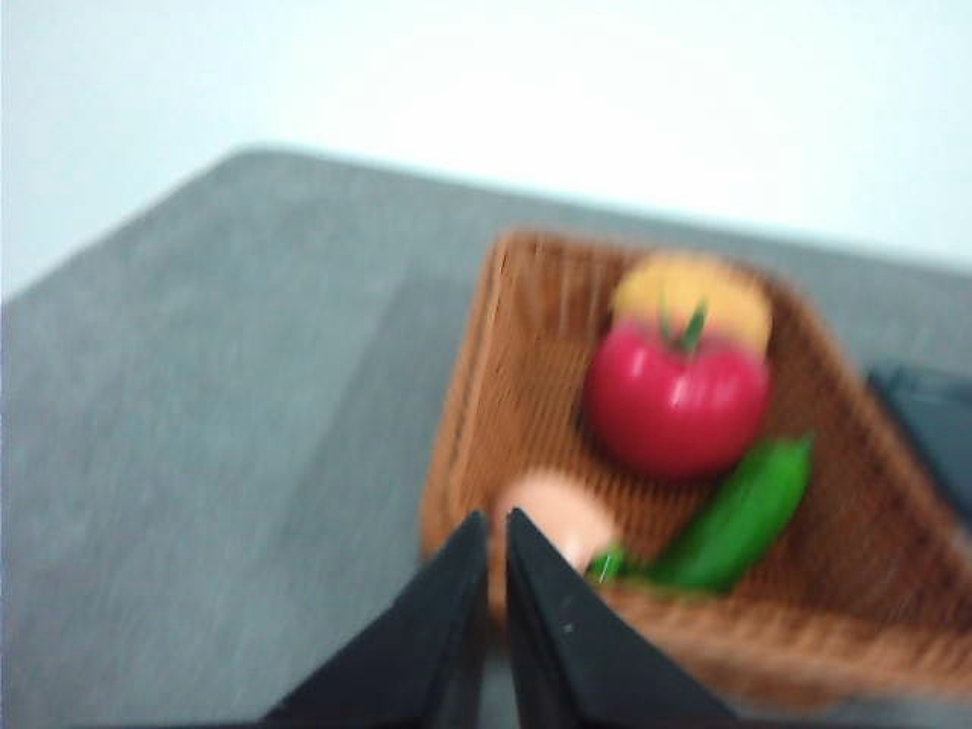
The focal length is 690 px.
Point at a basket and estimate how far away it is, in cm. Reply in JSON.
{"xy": [517, 381], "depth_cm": 38.6}
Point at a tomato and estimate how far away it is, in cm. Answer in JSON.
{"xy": [676, 398], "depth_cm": 32.4}
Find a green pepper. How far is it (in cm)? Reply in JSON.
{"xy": [740, 512], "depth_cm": 29.1}
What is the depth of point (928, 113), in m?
0.660
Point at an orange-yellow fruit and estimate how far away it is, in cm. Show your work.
Position in the image: (691, 293)
Opposite edges: (622, 279), (773, 316)
Span in pixels = √((773 − 622)² + (316 − 279)²) = 155 px
Physical span ≈ 9.4 cm
Depth = focal length × physical span / span in pixels = 690 × 9.4 / 155 = 41.8 cm
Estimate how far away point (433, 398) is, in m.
0.395
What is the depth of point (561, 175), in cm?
71.6
